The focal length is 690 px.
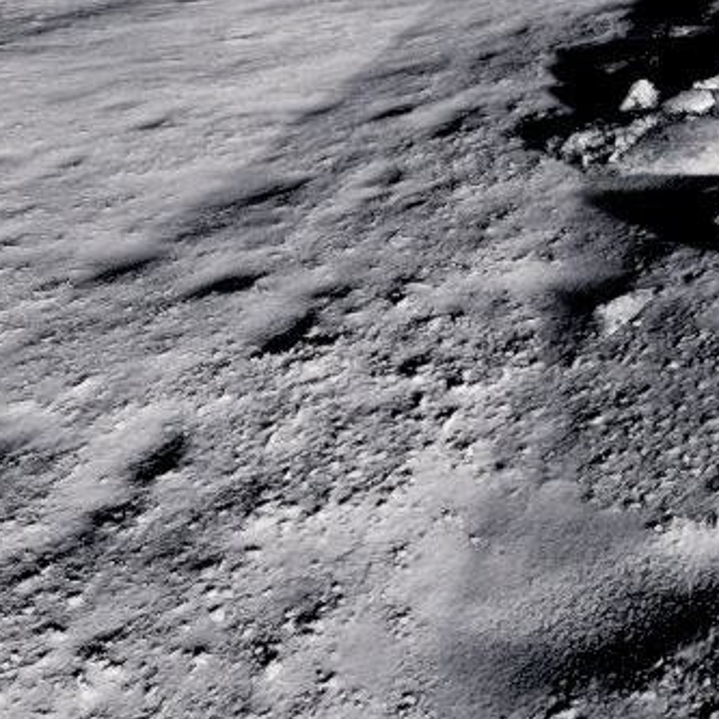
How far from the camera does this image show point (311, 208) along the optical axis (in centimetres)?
699

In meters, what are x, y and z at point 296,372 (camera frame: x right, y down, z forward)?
(-0.42, 0.09, 4.76)

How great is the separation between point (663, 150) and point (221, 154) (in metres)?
5.06

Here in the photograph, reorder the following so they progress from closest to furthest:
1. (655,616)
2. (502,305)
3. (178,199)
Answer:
(655,616) → (502,305) → (178,199)

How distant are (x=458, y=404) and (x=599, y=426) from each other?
0.87m

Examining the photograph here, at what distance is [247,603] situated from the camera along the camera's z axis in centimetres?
343

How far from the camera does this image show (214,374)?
4.84 metres

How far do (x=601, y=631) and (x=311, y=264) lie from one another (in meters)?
3.86

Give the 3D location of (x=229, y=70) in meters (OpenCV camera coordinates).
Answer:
(-2.04, -4.62, 11.39)

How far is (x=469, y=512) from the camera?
12.2 feet

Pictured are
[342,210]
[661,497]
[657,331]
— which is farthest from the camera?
[342,210]

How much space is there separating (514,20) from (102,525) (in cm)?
1074

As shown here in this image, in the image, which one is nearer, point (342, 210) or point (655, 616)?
point (655, 616)

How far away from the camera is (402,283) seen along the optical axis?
545cm

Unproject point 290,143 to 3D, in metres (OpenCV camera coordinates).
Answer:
(-0.82, -2.62, 8.59)

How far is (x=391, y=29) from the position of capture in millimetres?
12494

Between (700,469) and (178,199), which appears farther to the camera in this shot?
(178,199)

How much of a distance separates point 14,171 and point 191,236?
3279 mm

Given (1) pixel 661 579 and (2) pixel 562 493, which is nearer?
(1) pixel 661 579

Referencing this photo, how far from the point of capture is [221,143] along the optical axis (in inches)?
349

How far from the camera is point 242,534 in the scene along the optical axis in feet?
12.4

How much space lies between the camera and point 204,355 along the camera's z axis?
16.5ft

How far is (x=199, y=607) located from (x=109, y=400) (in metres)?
1.84
